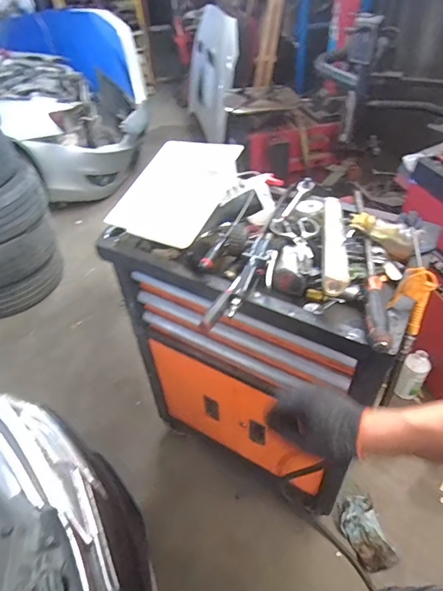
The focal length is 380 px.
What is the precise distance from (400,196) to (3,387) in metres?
2.535

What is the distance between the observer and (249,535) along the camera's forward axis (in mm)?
1404

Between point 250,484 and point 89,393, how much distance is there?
2.773 feet

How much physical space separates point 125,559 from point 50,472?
0.269m

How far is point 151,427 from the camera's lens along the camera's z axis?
1.641m

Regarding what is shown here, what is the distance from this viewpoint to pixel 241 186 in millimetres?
1137

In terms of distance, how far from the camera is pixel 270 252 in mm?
838

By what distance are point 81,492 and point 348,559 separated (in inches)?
37.21

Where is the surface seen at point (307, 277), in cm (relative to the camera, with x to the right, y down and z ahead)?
(17.6, -3.6, 78.6)

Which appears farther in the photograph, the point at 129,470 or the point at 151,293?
the point at 129,470

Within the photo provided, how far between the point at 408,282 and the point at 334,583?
1.097 m

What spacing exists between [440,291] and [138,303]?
3.878 feet

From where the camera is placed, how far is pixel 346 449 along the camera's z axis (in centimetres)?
49.6

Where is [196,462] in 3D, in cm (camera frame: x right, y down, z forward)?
(-10.1, 67.5, 155.8)

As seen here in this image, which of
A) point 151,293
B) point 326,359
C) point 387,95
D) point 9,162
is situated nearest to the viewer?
point 326,359

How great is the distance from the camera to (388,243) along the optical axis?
2.935ft

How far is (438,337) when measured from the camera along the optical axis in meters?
1.580

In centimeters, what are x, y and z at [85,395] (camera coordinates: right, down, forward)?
(-63.3, 46.6, 179.0)

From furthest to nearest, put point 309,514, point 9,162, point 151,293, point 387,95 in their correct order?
point 387,95 > point 9,162 > point 309,514 > point 151,293

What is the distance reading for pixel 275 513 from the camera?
4.704 feet

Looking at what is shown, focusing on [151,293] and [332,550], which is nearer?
[151,293]

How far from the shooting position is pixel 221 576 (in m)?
1.325
